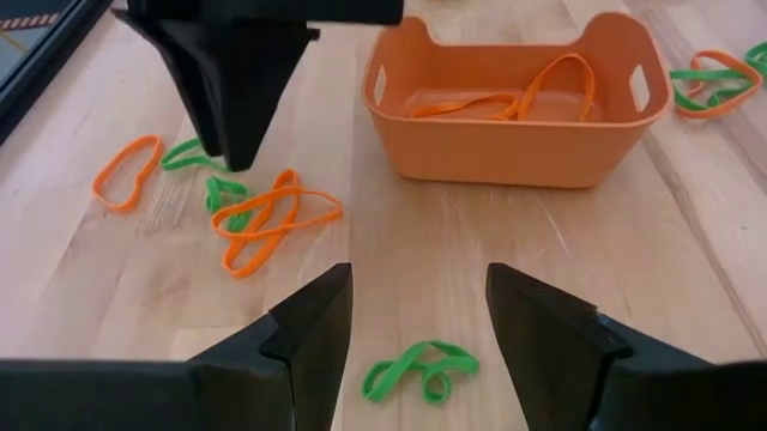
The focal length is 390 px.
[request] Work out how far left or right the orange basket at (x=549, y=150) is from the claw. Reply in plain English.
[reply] That's 2.8 in right.
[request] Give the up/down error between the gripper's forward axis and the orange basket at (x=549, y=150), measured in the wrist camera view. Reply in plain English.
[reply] Target offset 0.8 in up.
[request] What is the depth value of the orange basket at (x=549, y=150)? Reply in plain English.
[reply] Estimated at 7.7 in.
